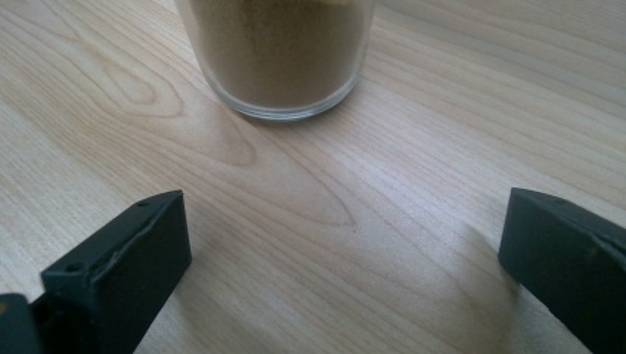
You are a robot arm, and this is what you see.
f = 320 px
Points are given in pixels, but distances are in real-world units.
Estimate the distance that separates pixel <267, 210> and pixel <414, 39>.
My estimate is 8.9 centimetres.
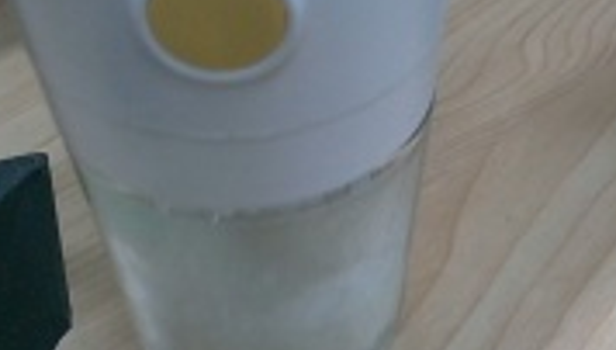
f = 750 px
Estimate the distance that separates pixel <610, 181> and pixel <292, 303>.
My estimate is 9.1 centimetres.
